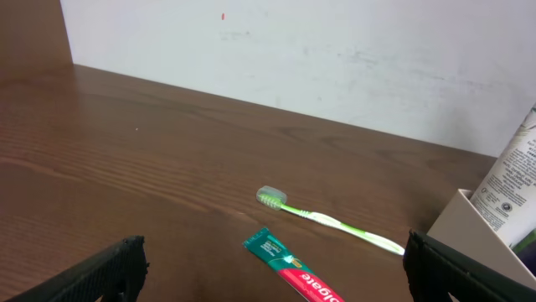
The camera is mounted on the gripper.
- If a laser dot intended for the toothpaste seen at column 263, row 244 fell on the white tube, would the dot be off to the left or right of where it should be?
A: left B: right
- B
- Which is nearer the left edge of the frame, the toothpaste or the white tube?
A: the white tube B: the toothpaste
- B
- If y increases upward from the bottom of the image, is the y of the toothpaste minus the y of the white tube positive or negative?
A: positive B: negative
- B
